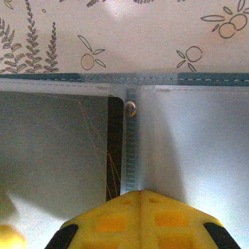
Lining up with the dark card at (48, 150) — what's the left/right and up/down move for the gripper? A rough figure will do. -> left by 2 inches / up by 1 inch
